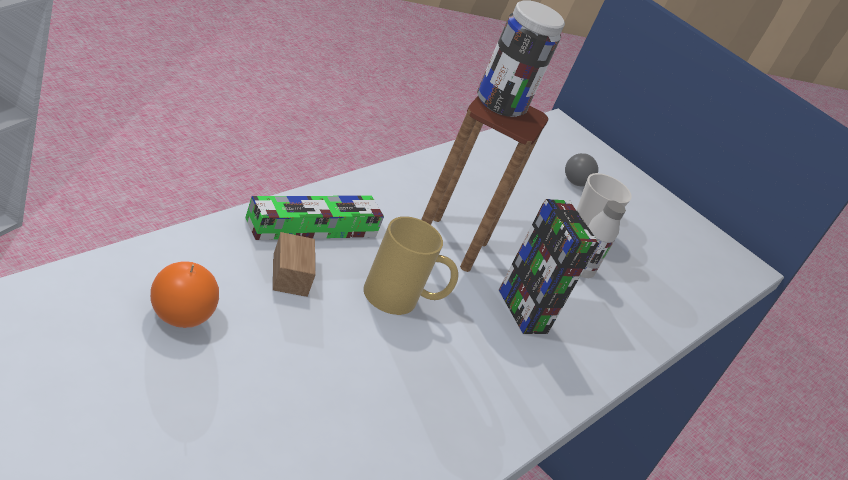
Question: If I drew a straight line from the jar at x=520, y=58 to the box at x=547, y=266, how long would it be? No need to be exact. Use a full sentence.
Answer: The jar at x=520, y=58 and the box at x=547, y=266 sit about 1 foot from each other.

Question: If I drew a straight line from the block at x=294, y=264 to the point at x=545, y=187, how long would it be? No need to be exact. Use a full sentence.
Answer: The block at x=294, y=264 and the point at x=545, y=187 sit about 2 feet from each other.

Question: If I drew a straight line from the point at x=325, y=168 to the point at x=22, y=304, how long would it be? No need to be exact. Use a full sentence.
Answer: The point at x=325, y=168 and the point at x=22, y=304 sit about 6 feet from each other.

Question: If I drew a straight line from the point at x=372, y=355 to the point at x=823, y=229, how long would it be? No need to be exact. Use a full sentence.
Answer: The point at x=372, y=355 and the point at x=823, y=229 sit about 3 feet from each other.

